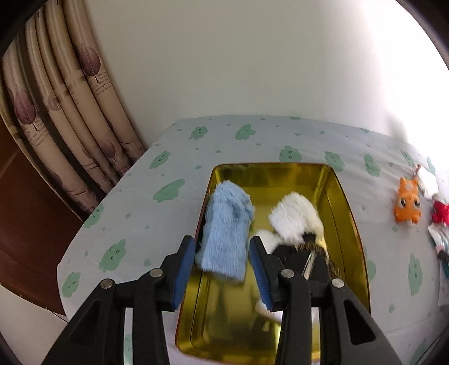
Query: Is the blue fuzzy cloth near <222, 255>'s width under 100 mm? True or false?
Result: true
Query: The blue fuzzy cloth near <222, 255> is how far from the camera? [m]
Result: Roughly 0.159 m from the viewpoint.
